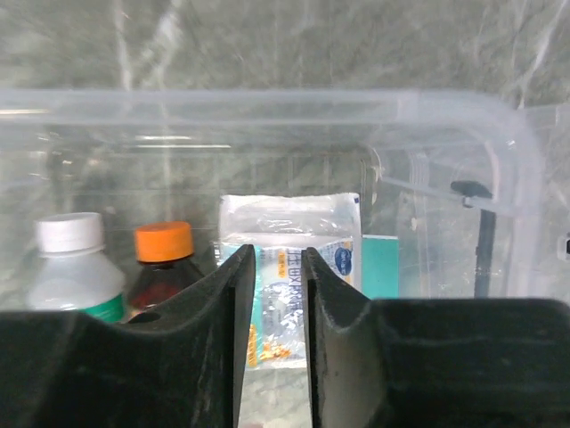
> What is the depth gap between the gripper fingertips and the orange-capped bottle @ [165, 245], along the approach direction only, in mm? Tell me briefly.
Along the gripper's pointing direction, the orange-capped bottle @ [165, 245] lies ahead of the fingertips by 18mm.
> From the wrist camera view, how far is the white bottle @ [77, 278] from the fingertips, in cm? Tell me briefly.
The straight-line distance between the gripper tips and the white bottle @ [77, 278] is 11.0cm.
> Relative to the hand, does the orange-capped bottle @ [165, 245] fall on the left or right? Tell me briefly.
To grasp the orange-capped bottle @ [165, 245], the jaws have to slide left.
